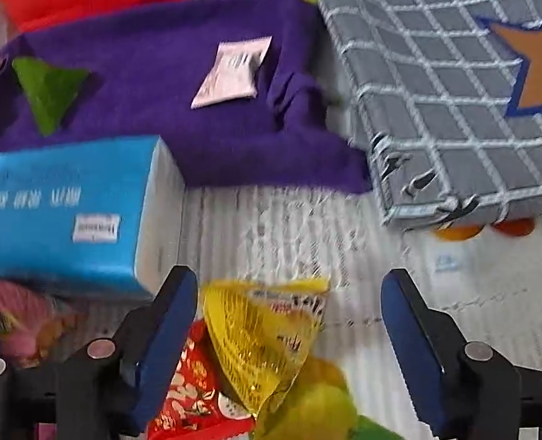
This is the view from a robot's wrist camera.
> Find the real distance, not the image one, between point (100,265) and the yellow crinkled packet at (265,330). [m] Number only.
0.083
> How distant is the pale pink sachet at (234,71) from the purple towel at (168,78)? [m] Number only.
0.071
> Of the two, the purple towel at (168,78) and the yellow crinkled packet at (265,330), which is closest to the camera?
yellow crinkled packet
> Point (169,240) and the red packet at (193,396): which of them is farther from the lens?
point (169,240)
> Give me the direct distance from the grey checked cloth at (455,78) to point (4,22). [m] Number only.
0.514
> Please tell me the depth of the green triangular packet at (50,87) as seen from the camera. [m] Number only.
0.284
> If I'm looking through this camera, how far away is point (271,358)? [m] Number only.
0.160
